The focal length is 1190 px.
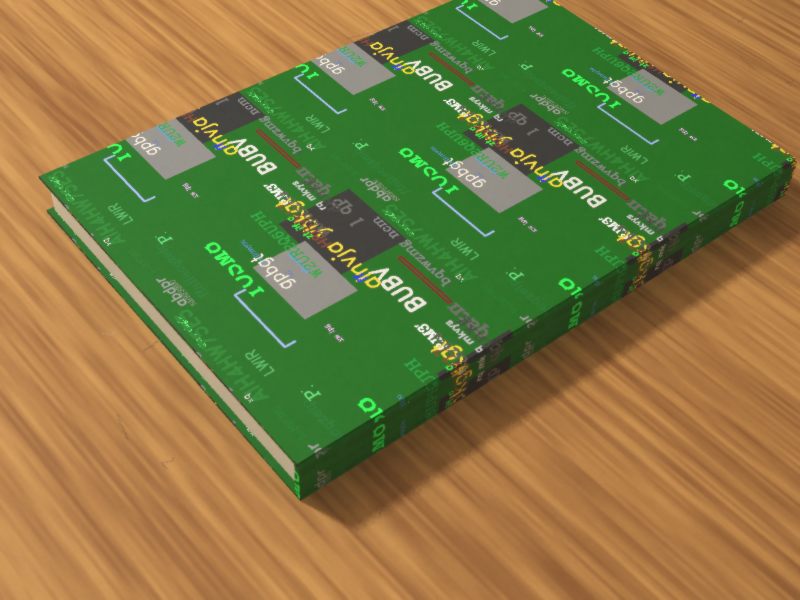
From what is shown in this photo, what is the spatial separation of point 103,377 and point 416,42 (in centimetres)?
16.1

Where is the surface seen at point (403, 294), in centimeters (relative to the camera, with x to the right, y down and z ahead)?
(0.1, -0.1, 31.9)

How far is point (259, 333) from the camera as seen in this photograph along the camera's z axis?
30.7 centimetres

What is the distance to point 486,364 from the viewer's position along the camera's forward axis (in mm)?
310

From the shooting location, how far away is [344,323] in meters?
0.311

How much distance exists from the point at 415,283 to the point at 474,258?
19mm

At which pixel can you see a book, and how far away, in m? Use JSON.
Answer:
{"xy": [407, 219], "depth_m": 0.339}

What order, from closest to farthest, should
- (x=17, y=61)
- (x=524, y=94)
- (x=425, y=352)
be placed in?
(x=425, y=352) → (x=524, y=94) → (x=17, y=61)

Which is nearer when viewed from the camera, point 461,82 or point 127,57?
point 461,82

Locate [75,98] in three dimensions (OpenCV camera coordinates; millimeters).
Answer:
(-108, -67, 394)

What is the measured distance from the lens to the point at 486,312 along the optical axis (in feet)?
1.035

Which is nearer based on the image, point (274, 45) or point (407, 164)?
point (407, 164)

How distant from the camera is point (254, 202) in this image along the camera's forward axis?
342 millimetres

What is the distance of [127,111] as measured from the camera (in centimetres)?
39.1

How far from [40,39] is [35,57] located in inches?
0.42

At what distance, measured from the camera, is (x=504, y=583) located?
0.276 m

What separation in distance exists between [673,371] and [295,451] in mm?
109

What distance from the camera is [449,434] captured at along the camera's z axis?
1.001 ft
